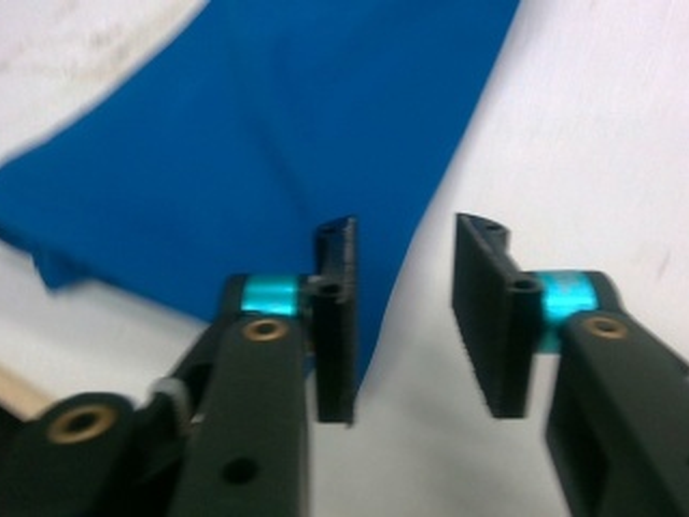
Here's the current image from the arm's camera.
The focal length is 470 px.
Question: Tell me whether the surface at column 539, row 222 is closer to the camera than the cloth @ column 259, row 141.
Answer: yep

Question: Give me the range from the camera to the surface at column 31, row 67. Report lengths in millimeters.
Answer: approx. 293 mm

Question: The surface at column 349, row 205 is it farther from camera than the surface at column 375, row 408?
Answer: yep

